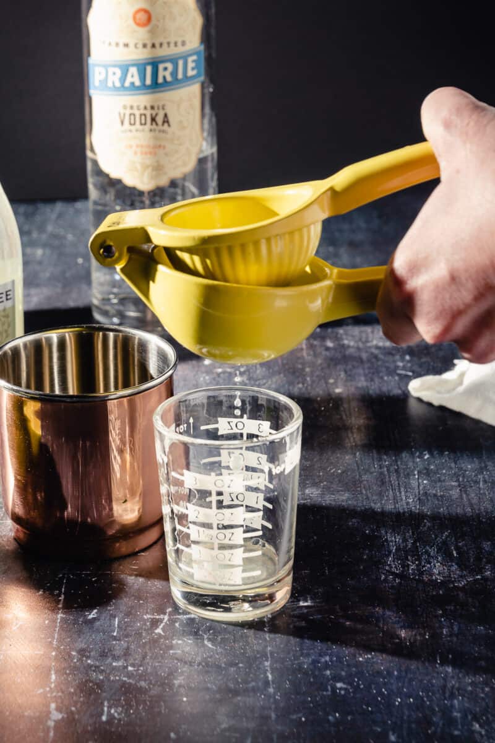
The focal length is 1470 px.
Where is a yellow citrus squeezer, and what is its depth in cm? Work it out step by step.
Location: (253, 257)
Edges: (140, 293), (437, 174)
Apparent span = sqrt((437 - 140)^2 + (293 - 174)^2) = 320 px
Physical span: about 13.5 cm
Distance = focal length * physical span / apparent span = 1470 * 13.5 / 320 = 62.0 cm
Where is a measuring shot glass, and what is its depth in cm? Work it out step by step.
Location: (229, 498)
Edges: (227, 386), (231, 620)
Apparent span = sqrt((231 - 227)^2 + (620 - 386)^2) = 234 px
Physical span: about 9.3 cm
Distance = focal length * physical span / apparent span = 1470 * 9.3 / 234 = 58.4 cm
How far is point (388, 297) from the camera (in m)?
0.63
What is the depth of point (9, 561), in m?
0.63
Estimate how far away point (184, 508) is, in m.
0.59
